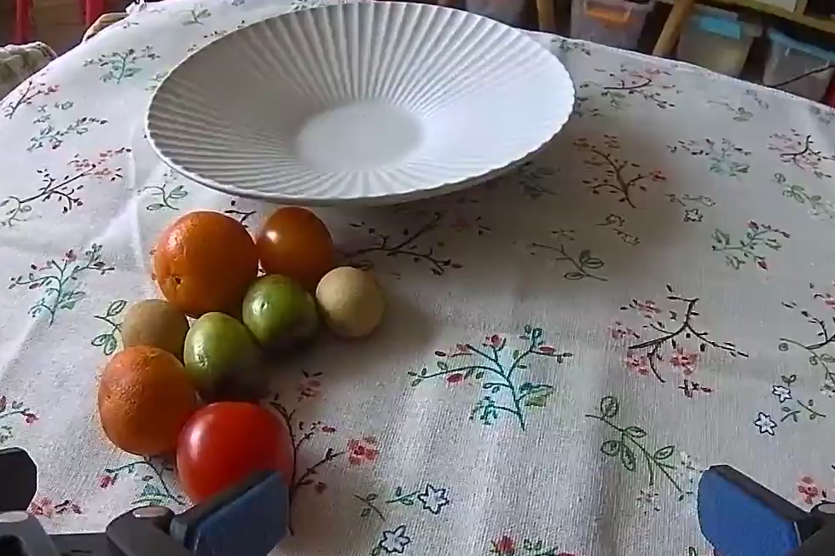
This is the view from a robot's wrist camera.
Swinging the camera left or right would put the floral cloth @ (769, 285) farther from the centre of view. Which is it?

left

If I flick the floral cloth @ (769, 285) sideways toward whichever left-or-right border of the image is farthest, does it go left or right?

left

